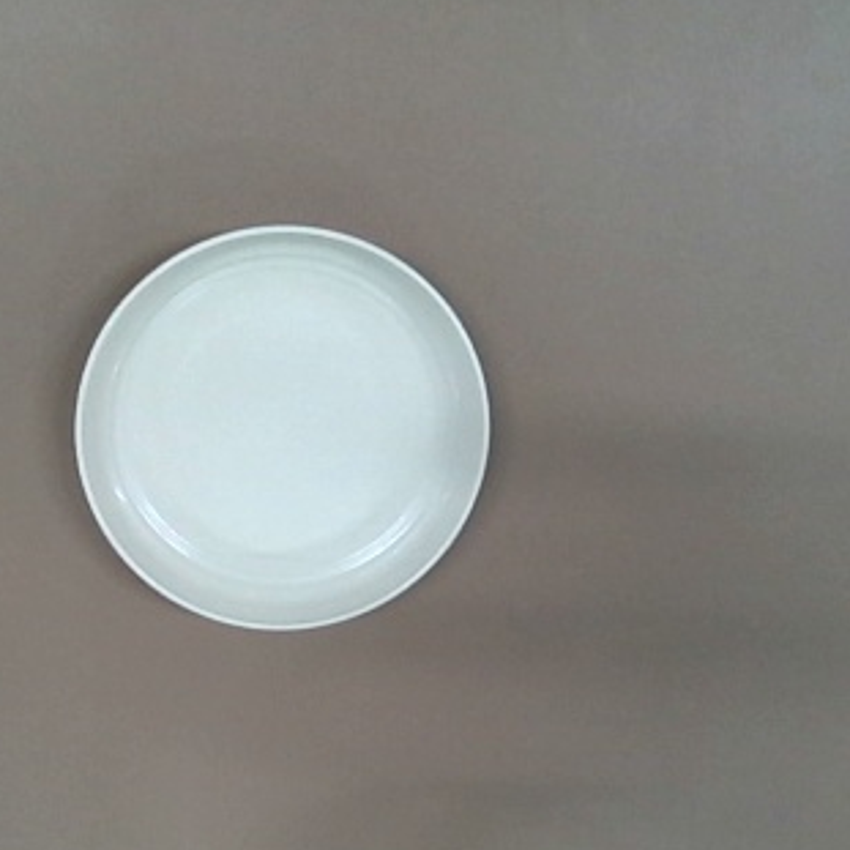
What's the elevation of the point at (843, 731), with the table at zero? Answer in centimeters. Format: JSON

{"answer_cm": 0.0}

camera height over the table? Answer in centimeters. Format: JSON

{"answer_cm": 51.7}

